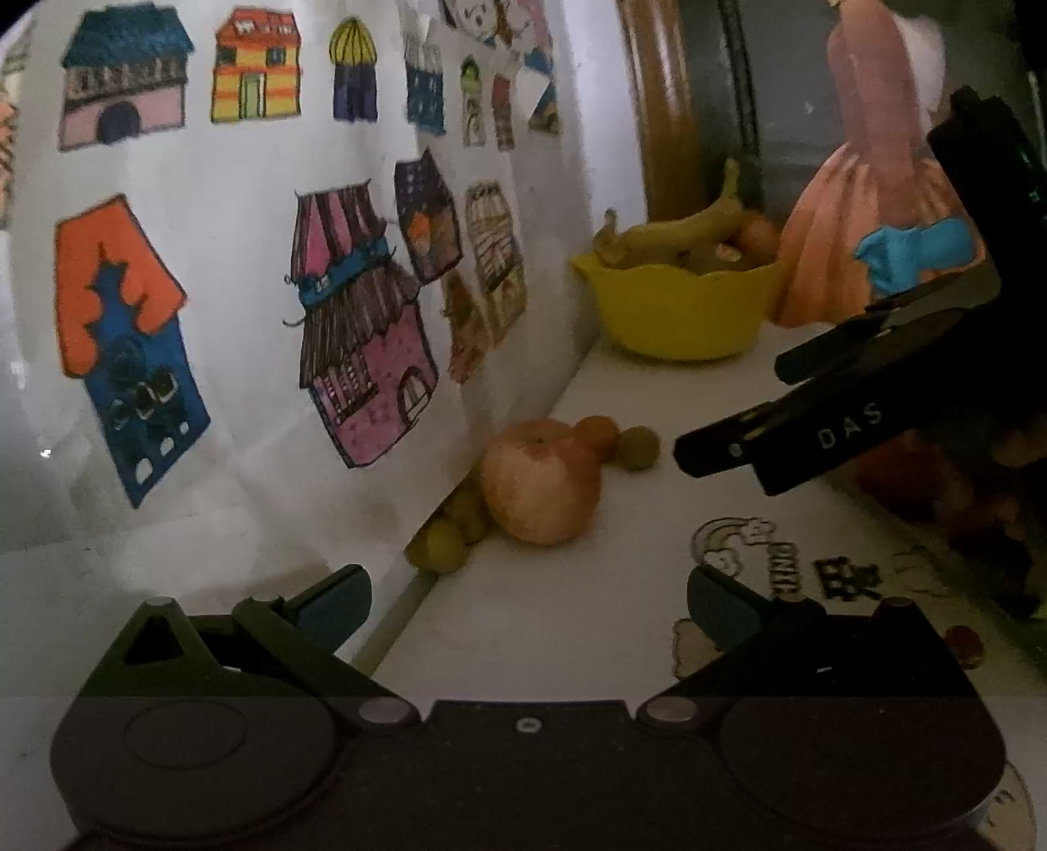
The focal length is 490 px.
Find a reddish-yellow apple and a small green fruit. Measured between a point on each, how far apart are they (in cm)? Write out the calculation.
Reddish-yellow apple: pixel (544, 482), depth: about 23.1 cm
Small green fruit: pixel (638, 447), depth: about 30.5 cm
Difference in the image plane: about 6.5 cm
Depth difference = 30.5 - 23.1 = 7.4 cm
Distance = sqrt(difference in the image plane^2 + depth difference^2) = sqrt(6.5^2 + 7.4^2) = 9.8 cm
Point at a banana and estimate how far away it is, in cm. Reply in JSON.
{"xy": [681, 230], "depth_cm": 41.9}
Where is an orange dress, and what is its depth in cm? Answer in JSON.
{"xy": [871, 197], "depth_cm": 57.0}
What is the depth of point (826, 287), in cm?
68.2
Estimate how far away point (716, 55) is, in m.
0.545
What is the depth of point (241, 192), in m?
0.122
